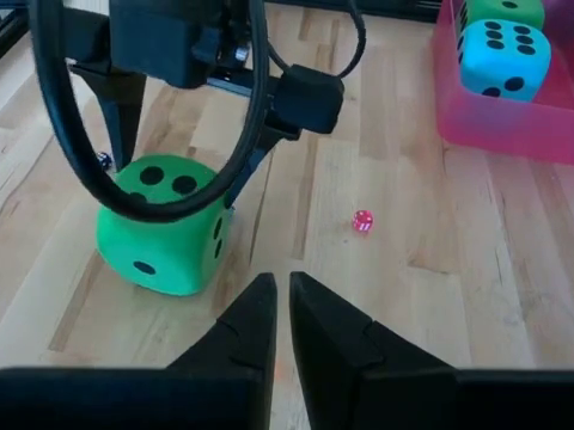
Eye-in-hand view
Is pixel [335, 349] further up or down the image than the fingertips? Pixel [335, 349] is further down in the image.
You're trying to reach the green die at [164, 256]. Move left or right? Left.
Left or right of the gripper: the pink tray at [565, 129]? Right, as far as I can tell.
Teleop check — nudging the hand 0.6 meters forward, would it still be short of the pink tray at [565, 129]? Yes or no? no
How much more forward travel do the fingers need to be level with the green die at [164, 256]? 0.129 meters in the pointing direction.
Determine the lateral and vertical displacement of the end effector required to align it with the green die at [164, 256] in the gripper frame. You'd move 0.065 meters to the left and 0.053 meters down.
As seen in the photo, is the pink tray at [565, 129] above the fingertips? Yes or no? Yes.
